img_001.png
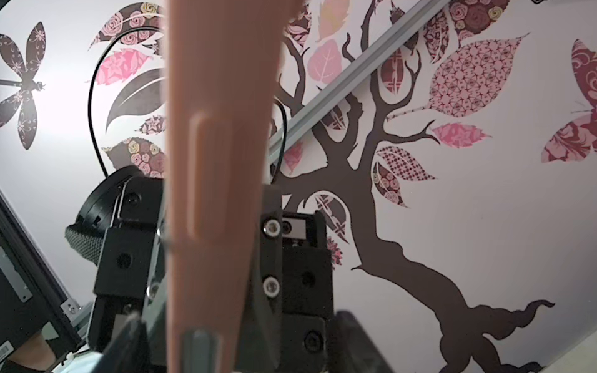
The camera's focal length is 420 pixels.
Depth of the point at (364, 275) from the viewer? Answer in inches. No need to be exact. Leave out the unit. 28
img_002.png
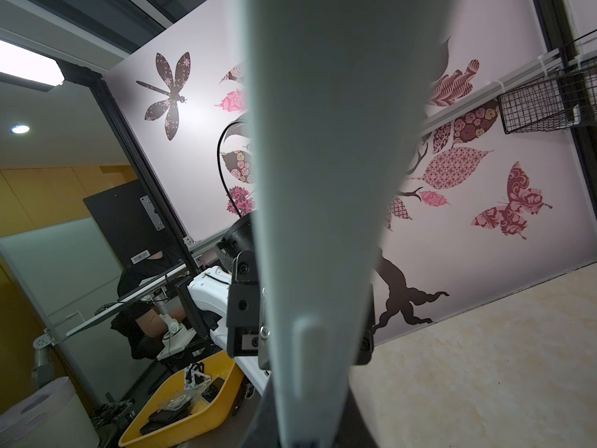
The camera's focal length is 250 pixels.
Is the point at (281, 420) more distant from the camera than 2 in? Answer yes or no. Yes
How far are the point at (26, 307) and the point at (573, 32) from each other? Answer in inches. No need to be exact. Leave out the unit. 149
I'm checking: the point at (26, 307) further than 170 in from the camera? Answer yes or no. No
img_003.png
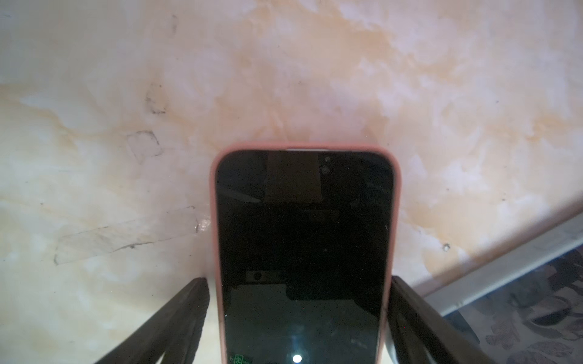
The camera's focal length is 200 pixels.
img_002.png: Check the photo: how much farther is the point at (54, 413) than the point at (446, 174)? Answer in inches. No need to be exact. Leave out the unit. 15
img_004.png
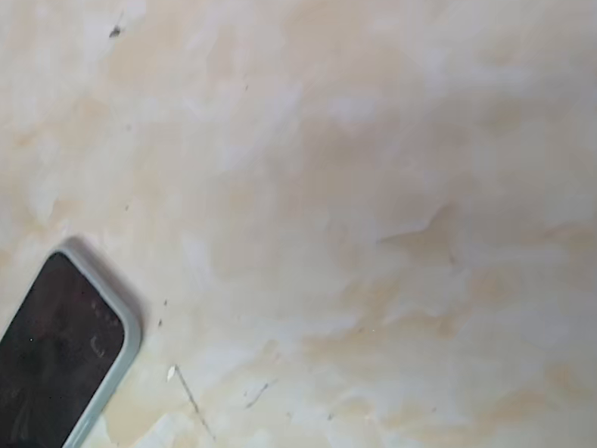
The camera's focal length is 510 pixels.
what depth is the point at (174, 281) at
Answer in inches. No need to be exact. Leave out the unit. 9
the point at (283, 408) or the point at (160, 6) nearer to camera point at (283, 408)
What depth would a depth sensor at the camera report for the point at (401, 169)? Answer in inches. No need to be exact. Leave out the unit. 8
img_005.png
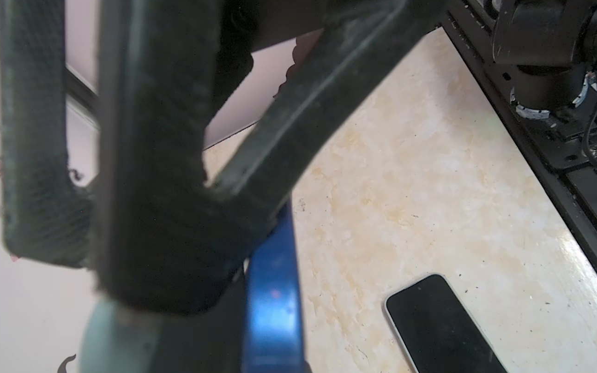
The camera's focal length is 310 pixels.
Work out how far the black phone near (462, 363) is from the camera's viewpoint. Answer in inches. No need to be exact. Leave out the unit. 12
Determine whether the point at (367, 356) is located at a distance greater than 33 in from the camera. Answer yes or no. No
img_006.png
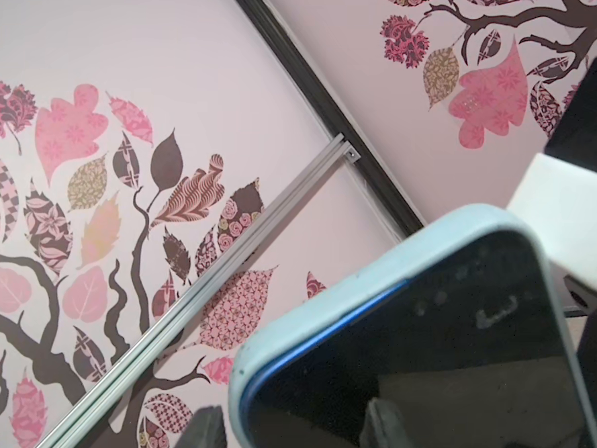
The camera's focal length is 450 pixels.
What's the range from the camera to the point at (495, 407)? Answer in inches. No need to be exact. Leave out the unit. 4
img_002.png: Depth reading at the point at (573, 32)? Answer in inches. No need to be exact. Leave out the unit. 20
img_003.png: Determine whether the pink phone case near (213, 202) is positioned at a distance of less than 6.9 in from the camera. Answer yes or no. Yes
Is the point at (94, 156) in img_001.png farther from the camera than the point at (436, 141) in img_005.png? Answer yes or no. Yes
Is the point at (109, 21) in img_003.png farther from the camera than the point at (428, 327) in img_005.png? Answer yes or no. No
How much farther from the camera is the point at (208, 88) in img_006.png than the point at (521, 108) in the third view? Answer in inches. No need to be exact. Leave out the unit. 27
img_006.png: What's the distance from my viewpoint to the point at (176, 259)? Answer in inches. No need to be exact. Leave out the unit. 27
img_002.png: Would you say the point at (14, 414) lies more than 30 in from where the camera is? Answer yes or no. Yes
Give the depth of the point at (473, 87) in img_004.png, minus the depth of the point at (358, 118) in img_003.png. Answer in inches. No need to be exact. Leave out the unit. 5
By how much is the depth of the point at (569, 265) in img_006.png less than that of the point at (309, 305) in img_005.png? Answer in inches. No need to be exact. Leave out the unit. 12
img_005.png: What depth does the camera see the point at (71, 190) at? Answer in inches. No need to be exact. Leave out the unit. 2
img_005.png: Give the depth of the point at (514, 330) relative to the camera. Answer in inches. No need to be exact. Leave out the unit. 12
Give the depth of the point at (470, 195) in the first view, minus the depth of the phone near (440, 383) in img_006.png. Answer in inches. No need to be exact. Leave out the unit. 23
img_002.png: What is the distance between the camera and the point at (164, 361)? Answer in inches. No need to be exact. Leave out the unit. 50
